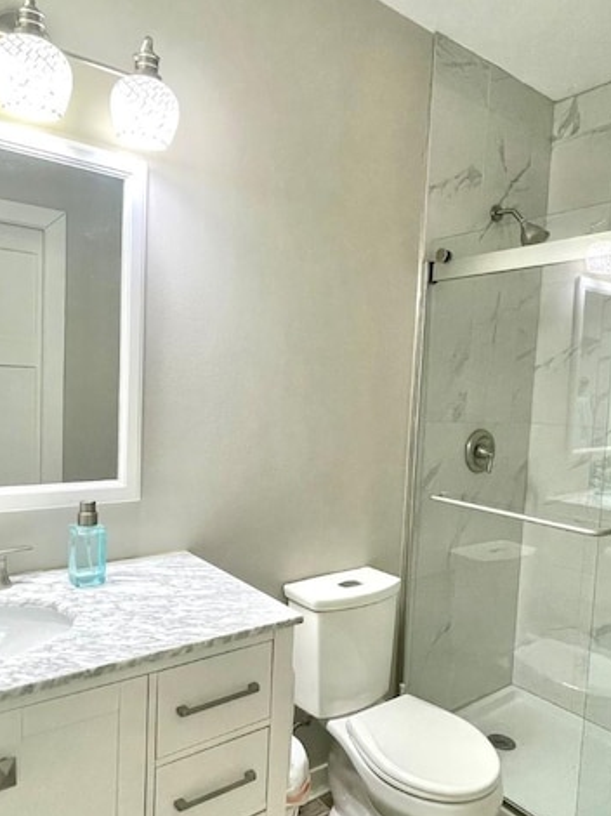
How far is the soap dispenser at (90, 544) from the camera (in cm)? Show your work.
Endpoints: (88, 501), (87, 587)
True size ≈ 19.3 cm
Size in the image = √((88 - 87)² + (587 - 501)²) = 86 px
Focal length ≈ 590 px
Distance from the camera = focal length · true size / size in the image = 590 · 19.3 / 86 = 132.4 cm
